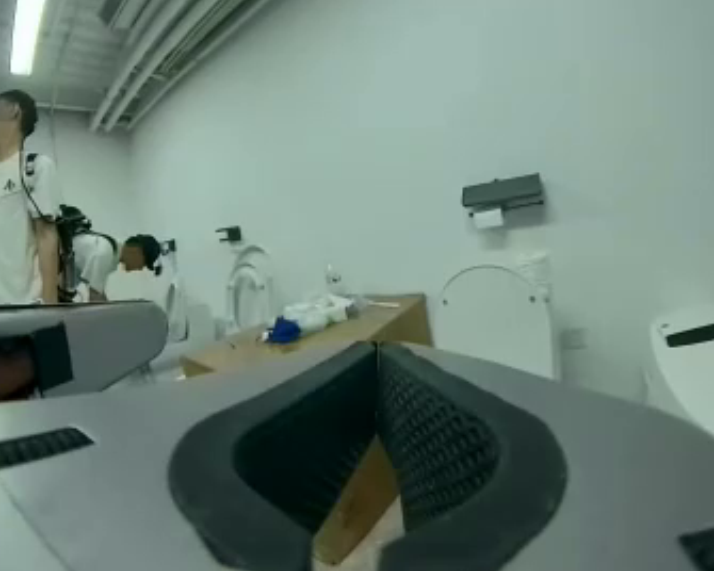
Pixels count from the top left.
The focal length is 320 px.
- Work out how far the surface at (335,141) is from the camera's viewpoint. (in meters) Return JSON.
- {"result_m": 1.48}
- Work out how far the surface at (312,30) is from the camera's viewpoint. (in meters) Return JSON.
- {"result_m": 1.37}
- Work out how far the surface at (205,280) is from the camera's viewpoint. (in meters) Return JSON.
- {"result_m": 2.62}
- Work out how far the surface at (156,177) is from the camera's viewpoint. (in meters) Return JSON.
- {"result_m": 2.90}
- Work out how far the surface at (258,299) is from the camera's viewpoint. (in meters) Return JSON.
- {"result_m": 1.66}
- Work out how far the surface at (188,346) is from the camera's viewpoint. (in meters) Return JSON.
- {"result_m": 2.20}
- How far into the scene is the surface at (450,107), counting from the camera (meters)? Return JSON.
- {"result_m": 1.11}
